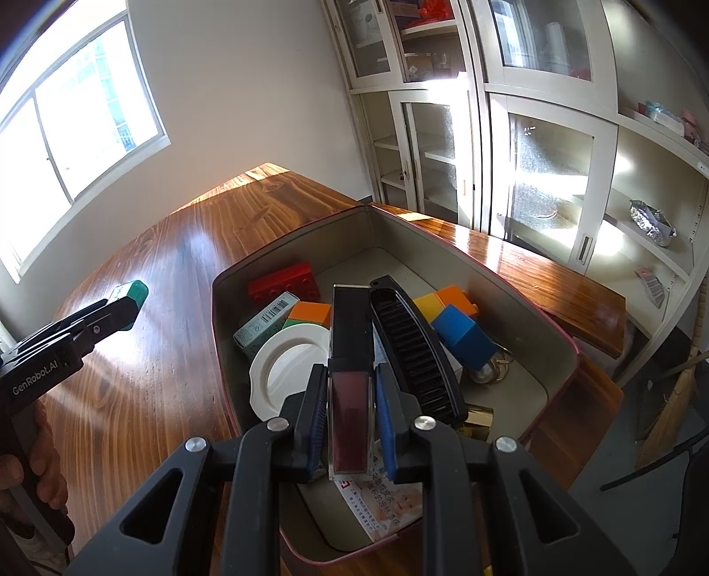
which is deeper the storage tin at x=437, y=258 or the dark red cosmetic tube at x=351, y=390 The storage tin.
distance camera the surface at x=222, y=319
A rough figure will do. 21 centimetres.
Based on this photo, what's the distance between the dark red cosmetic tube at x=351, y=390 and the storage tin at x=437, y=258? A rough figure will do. 15 centimetres.
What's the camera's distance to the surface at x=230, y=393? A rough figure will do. 14 centimetres.
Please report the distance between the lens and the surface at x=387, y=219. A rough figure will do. 25 centimetres.
